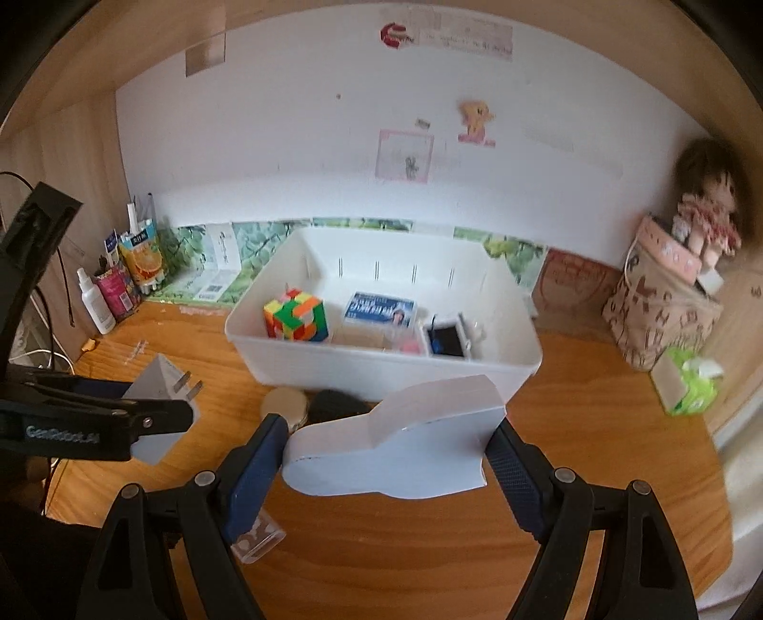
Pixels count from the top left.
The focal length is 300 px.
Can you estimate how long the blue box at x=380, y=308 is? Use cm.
I'd put the blue box at x=380, y=308 at 8.8 cm.
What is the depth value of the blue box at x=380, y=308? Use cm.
I'd estimate 37.3 cm.
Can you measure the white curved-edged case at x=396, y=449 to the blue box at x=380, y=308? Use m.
Best guess: 0.287 m.
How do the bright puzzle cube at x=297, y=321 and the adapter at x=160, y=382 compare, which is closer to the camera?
The adapter, it seems.
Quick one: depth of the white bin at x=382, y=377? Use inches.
That's 10.9 in.
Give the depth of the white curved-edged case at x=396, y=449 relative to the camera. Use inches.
That's 3.8 in.
